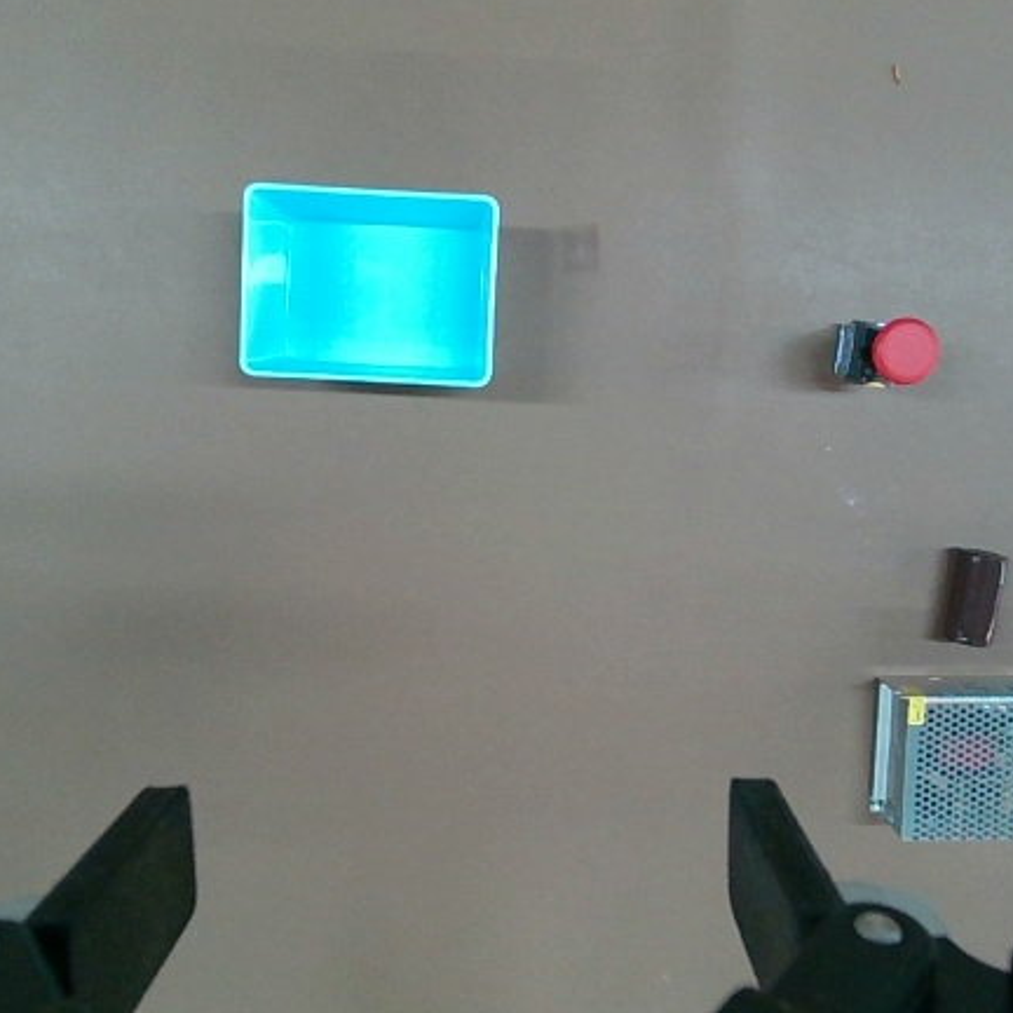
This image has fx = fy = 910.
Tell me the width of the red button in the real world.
roughly 0.038 metres
